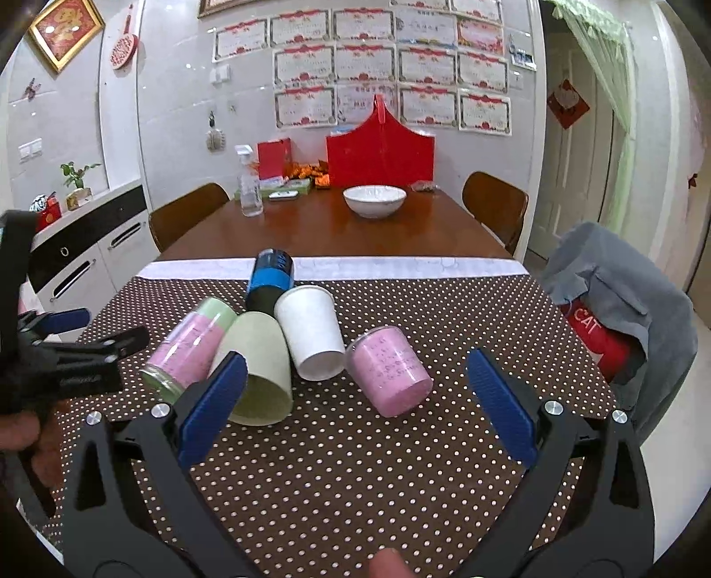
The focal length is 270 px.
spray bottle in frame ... true
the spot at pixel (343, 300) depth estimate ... 40 centimeters
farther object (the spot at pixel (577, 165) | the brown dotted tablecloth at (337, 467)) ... the spot at pixel (577, 165)
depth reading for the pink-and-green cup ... 23 centimeters
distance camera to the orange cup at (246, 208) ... no orange cup visible
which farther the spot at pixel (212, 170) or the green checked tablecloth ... not found
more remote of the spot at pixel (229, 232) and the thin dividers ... can't see any thin dividers
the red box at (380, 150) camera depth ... 93 centimeters
